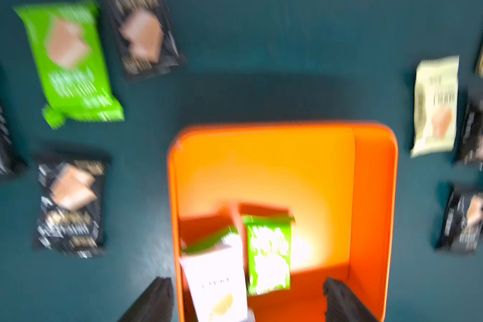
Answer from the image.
Prompt: Suppose a robot drags the black cookie packet located at (72, 177) a little to the right. Relative to the image, is that away from the centre or toward the centre?
Response: toward the centre

Prompt: Pushing a blind up over this picture from the bottom, which disappears first: the green packet located at (62, 25) or the black cookie packet located at (72, 177)?
Response: the black cookie packet

Prompt: Of the two upright gridlines in a rule-of-thirds overlay, which one, right or left, is closer to the green packet located at (62, 25)?
Response: left

Prompt: Calling sorted(objects, key=lambda o: o.y) on pixel coordinates with y pointing down, which is first, the black cookie packet located at (72, 177) or the green packet located at (62, 25)?
Response: the green packet

